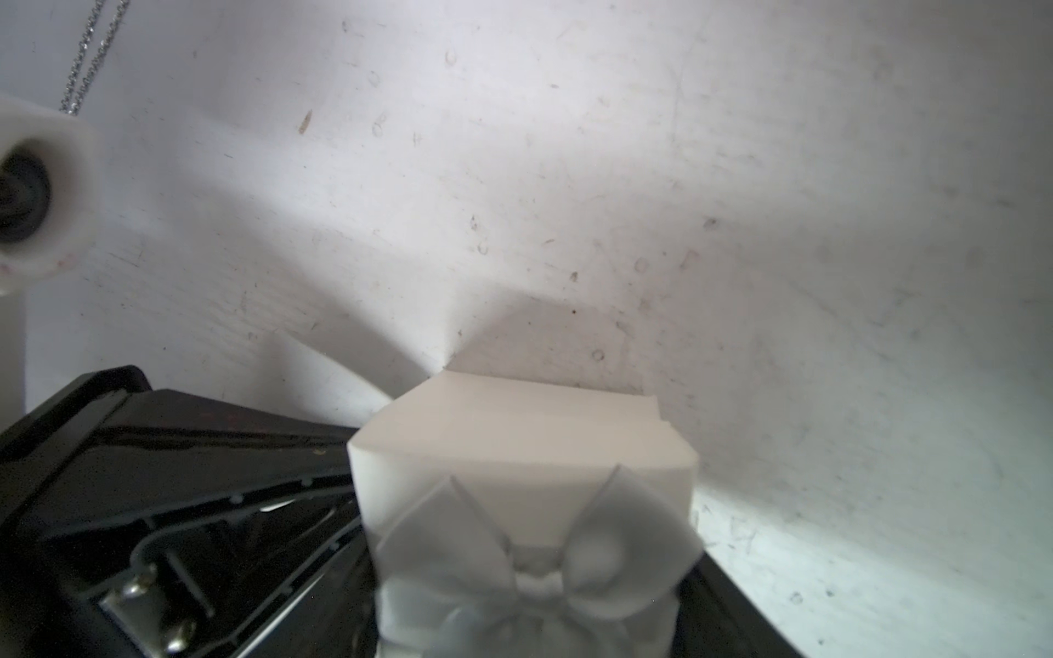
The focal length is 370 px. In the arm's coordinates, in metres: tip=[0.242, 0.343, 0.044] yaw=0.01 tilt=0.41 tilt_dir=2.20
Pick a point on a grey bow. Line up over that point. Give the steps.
Grey bow: pixel (536, 546)
Spot straight below the gripper: (525, 535)
Error right in the image ≈ 0.007 m
Error up in the image ≈ 0.012 m, ignoring height (the point only appears below the landing spot because of the viewpoint)
Image right, in the arm's axes = (cos(yaw), sin(yaw)) = (cos(0.01), sin(0.01)) = (1.000, 0.010)
Image up, in the arm's axes = (-sin(yaw), cos(yaw)) = (-0.010, 1.000)
Move = error right × image right + error up × image up = 0.007 × (1.000, 0.010) + 0.012 × (-0.010, 1.000) = (0.007, 0.012) m
New position = tip + move = (0.242, 0.343) + (0.007, 0.012) = (0.249, 0.355) m
Length of the move = √(0.007² + 0.012²) = 0.014 m
Lined up before moving (within 0.02 m)? 0.014 < 0.02, so yes
